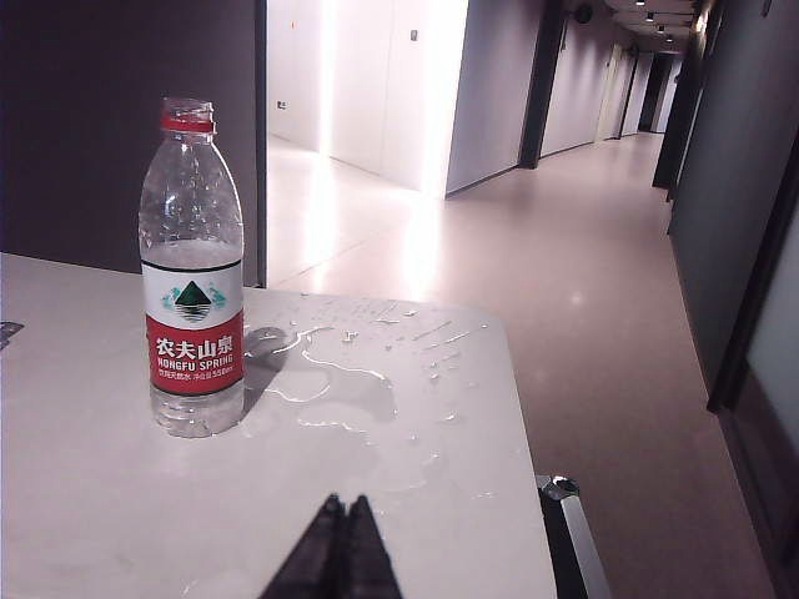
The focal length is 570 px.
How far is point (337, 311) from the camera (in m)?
0.66
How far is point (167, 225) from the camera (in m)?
0.36
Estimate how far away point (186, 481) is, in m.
0.37
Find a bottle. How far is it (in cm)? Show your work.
Position in the image: (190, 211)
Edge pixels: (191, 99), (191, 436)
Apparent size = 436 − 99 = 337 px
Real size ≈ 23.1 cm
Depth = focal length × real size / apparent size = 570 × 23.1 / 337 = 39.1 cm
